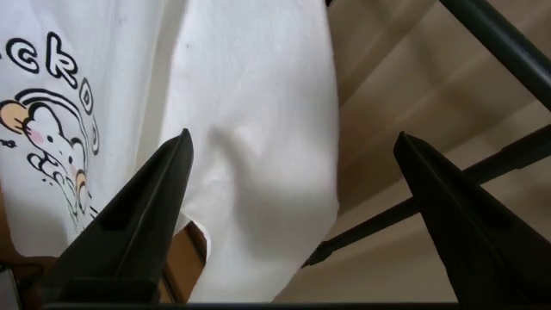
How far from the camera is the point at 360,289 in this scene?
0.742 metres

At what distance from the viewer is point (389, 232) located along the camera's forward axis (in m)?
0.634

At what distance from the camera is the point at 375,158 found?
56.8 cm
